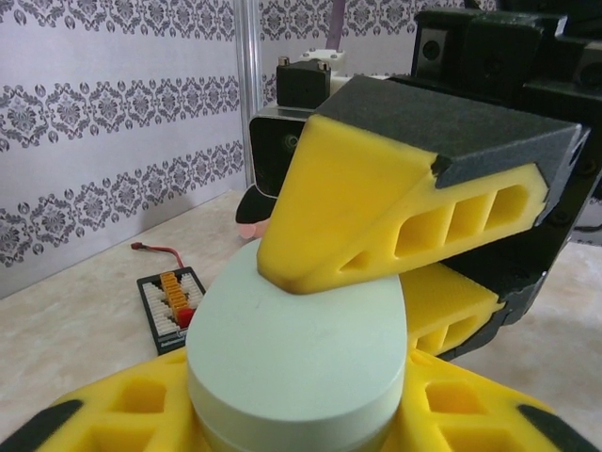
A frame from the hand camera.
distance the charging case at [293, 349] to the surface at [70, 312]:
44.4 centimetres
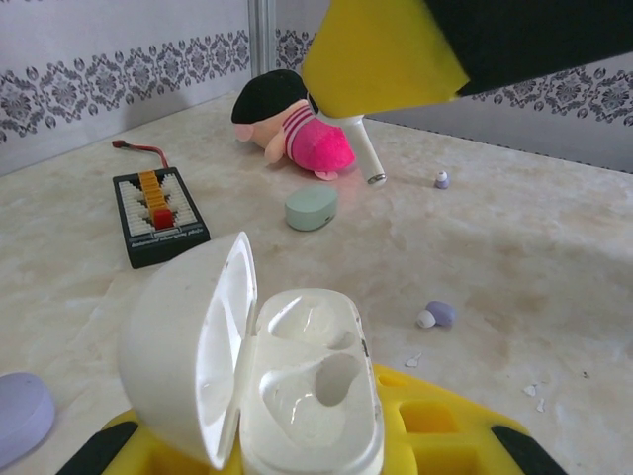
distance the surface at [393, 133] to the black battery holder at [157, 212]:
39.2 centimetres
